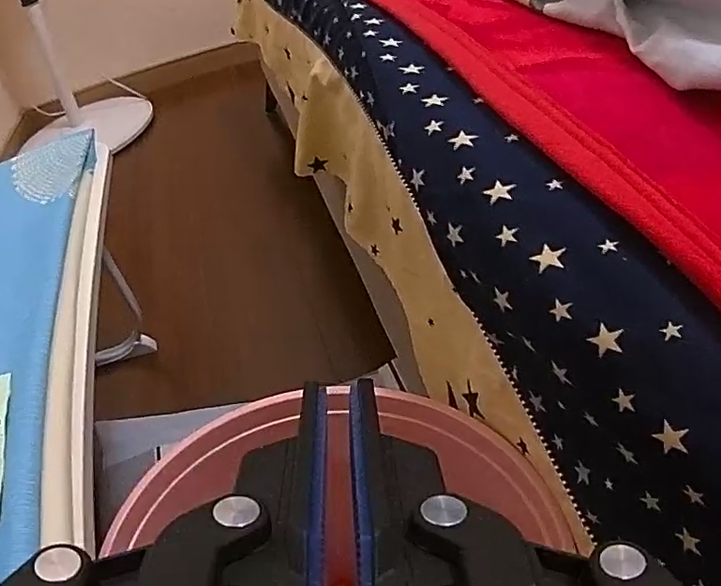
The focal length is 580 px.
Question: Does point 282,431 appear deeper in the image than point 157,100?
Answer: No.

Question: what depth is point 160,476 at
Answer: Point 160,476 sits about 31.3 cm away.

Question: is point 64,467 more distant from the lens than point 575,268
Answer: Yes.

Question: From where this photo was taken, how far away is point 4,120?
Answer: 128.7 cm.

Question: Estimate how far point 282,431 lies from point 95,583 in the physical scene.
Answer: My estimate is 28.7 cm.

Question: how about point 95,583, is it farther than 20 cm from the camera
Answer: No.

Question: How far does point 160,476 sit from point 64,467?
Answer: I'd say 5.9 cm.

